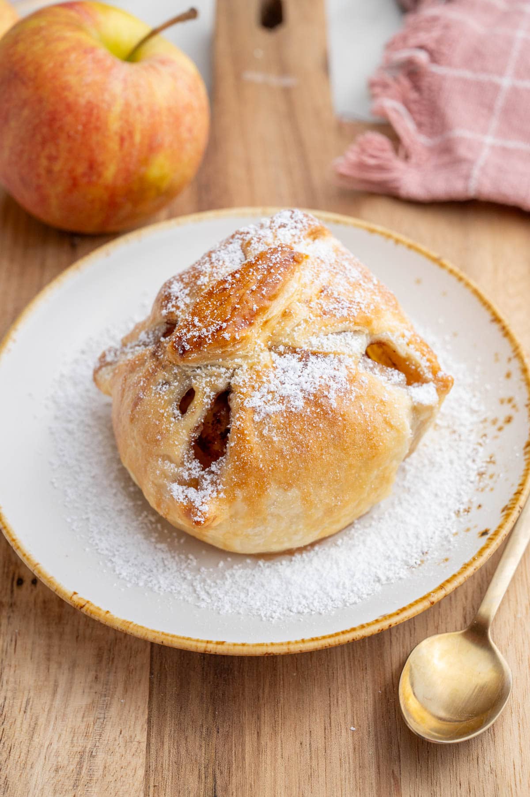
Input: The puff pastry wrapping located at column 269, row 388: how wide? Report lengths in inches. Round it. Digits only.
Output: 4
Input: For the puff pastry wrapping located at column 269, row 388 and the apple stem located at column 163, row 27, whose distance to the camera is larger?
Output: apple stem
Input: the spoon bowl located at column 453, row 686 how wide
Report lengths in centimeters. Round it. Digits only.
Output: 3
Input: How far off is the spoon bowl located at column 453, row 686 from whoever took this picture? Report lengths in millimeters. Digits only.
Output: 317
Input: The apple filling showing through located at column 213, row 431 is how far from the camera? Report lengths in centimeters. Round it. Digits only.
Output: 33
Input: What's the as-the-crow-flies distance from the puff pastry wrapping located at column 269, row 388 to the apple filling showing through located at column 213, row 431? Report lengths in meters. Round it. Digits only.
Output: 0.02
